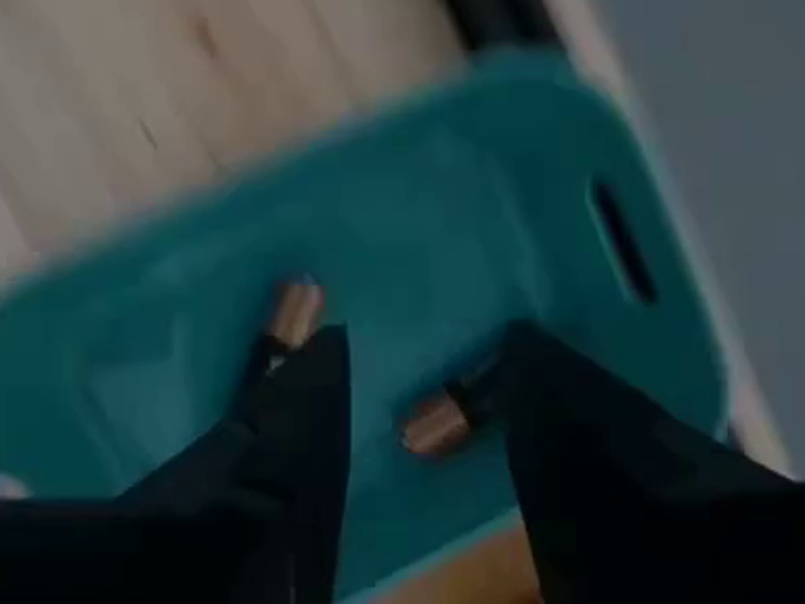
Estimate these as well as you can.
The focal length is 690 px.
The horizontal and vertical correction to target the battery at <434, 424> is 1.5 centimetres to the right and 6.6 centimetres down.
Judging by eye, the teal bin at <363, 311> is 19.8 centimetres from the camera.
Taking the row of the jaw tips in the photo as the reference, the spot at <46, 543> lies below it.
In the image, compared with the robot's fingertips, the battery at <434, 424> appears lower.
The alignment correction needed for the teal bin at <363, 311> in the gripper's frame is 0.6 centimetres to the left and 3.6 centimetres down.
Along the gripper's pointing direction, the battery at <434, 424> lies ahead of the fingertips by 6.8 centimetres.
